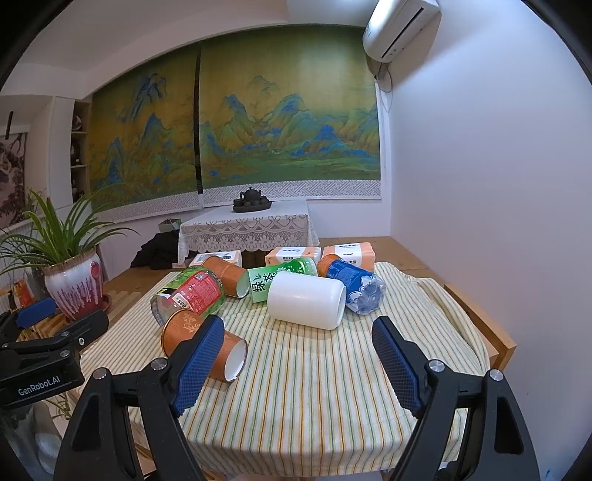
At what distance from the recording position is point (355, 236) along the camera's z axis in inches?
73.70

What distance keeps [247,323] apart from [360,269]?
7.65 inches

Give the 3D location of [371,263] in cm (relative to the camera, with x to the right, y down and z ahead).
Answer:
(15.3, 1.6, 45.2)

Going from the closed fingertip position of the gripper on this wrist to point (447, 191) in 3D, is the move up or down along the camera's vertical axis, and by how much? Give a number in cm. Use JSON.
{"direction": "up", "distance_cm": 36.7}

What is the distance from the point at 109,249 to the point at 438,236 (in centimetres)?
300.9

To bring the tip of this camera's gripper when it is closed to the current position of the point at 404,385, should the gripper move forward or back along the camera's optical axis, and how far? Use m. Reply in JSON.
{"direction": "back", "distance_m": 0.057}

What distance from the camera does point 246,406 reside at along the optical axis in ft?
0.634

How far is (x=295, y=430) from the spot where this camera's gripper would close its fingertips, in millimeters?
131

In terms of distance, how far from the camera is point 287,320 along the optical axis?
31.8 cm

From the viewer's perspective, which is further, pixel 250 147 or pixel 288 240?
pixel 250 147

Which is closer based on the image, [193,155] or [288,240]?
[288,240]

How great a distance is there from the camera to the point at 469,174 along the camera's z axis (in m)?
0.750

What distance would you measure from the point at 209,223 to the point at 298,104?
116.9 centimetres

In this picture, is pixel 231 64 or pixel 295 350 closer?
pixel 295 350

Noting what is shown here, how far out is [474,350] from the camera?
0.779 feet

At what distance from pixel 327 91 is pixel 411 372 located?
193.4cm

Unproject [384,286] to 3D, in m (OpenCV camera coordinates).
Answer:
(0.136, 0.048, 0.333)

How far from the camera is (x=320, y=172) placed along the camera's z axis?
1.700 m

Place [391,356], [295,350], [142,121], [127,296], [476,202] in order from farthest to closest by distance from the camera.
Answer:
[142,121] → [476,202] → [127,296] → [295,350] → [391,356]

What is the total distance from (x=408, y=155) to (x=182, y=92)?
75.04 inches

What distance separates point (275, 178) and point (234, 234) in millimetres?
772

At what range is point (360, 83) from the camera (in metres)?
1.408

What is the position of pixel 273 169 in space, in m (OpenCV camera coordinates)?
(-0.183, -0.675, 1.695)

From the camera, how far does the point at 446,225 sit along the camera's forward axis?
1004 mm

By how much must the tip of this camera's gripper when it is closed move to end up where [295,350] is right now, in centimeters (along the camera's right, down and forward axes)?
(-0.3, 8.6, 14.6)

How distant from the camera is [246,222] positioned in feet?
3.711

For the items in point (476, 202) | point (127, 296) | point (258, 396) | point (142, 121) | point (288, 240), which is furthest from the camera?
point (142, 121)
